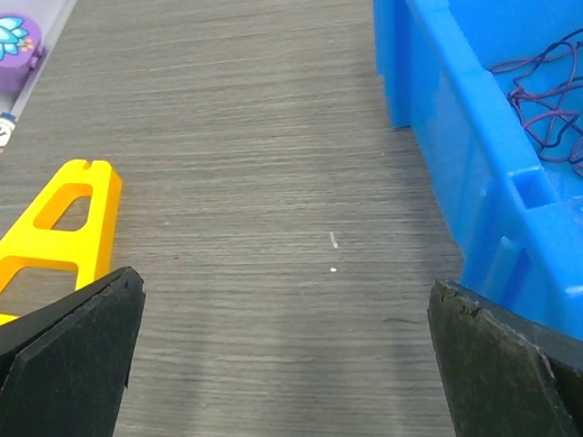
Estimate depth: the blue bin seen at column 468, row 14. Give it in inches. Just the number.

10.4

Which way must you shift to be aligned with the blue bin: left or right?

right

